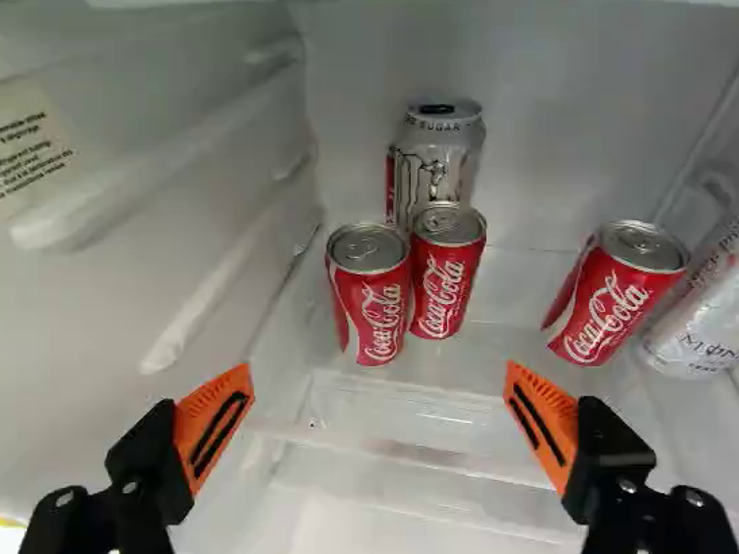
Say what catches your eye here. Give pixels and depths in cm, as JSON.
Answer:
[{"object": "silver-white container", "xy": [728, 288], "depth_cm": 18.7}, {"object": "taller silver can", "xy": [435, 165], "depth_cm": 23.7}]

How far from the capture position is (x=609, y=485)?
0.097m

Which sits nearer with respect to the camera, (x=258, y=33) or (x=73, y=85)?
(x=73, y=85)

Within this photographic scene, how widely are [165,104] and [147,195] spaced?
0.047 meters

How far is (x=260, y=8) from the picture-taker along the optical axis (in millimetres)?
243

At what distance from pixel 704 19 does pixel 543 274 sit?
0.257m

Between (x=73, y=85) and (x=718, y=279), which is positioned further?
(x=718, y=279)

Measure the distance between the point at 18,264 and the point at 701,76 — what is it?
456 millimetres

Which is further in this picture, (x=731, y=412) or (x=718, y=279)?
(x=731, y=412)

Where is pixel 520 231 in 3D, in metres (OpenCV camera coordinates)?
(0.178, -0.052, 0.379)

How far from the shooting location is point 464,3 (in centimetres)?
27.2

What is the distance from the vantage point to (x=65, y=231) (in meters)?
0.127

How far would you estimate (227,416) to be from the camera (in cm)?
15.0

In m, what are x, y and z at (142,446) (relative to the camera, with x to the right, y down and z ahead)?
(-0.074, 0.055, 0.102)

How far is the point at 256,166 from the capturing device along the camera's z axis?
256 mm

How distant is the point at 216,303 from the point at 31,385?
11.0 centimetres

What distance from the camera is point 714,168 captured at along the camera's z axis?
0.286 metres

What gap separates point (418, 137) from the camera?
233mm
